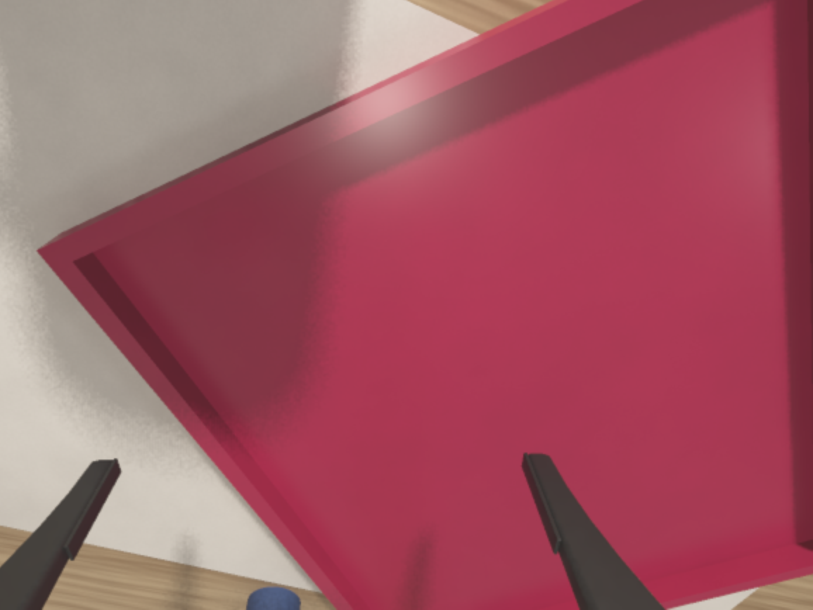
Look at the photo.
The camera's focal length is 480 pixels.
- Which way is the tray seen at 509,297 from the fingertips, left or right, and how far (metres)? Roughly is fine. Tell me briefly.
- It comes to 0.05 m right.
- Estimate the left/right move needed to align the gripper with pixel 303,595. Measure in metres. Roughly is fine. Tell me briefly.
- My estimate is 0.02 m left.
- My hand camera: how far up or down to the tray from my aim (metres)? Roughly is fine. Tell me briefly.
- Approximately 0.01 m up.
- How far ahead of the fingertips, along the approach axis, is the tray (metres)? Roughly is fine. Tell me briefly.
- 0.05 m along the approach axis.
